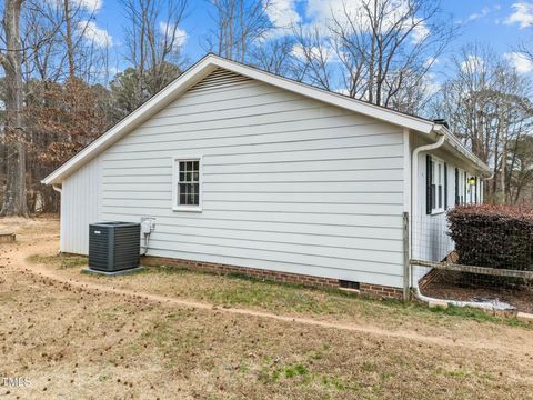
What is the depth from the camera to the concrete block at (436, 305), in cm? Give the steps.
Edge pixels: (427, 304), (448, 306)
Real size across the line of sight ≈ 31.5 cm
Size in the image = √((448 − 427)² + (306 − 304)²) = 21 px
Focal length ≈ 370 px
Depth = focal length × real size ÷ size in the image = 370 × 31.5 ÷ 21 = 555.0 cm
